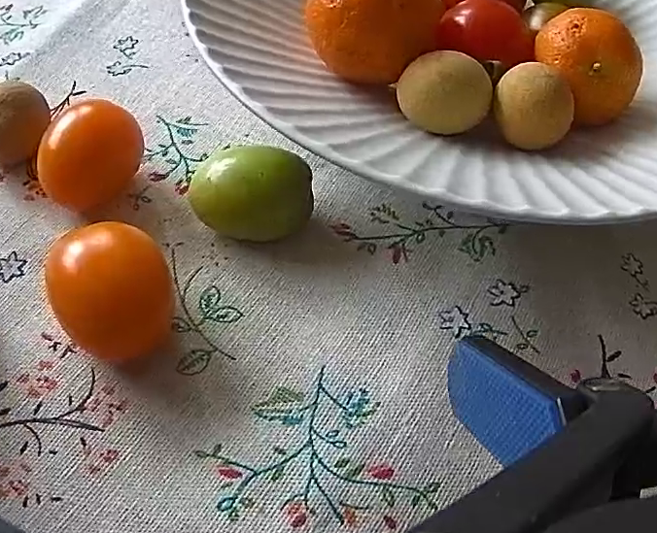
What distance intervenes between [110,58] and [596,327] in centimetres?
19.2

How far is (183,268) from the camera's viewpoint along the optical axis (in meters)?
0.20

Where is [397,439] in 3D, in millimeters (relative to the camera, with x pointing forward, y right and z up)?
(170, 17, -41)

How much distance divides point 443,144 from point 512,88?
1.00 inches

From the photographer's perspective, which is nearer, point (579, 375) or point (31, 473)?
point (31, 473)

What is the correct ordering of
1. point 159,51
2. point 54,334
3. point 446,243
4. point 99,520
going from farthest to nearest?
1. point 159,51
2. point 446,243
3. point 54,334
4. point 99,520

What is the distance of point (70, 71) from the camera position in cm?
24.7

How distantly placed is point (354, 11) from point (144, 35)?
4.01 inches

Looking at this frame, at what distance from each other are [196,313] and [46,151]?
6.4 centimetres

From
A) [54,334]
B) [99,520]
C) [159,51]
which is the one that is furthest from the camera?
[159,51]

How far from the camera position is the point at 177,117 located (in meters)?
0.23

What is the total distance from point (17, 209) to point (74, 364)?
0.195ft

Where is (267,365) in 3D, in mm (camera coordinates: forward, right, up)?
(180, -15, -25)

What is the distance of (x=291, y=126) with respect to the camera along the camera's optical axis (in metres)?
0.17

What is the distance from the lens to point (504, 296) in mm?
195

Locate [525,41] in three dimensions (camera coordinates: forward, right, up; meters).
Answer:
(0.214, 0.063, 0.068)

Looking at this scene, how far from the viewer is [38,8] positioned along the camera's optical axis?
27.1 centimetres

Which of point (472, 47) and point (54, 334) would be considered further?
point (472, 47)

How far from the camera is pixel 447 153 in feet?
0.64

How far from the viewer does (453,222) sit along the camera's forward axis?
213 millimetres

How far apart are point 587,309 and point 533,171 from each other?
0.04m

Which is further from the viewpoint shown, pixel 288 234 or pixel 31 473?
pixel 288 234

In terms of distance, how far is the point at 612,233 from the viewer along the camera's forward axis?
21.6cm
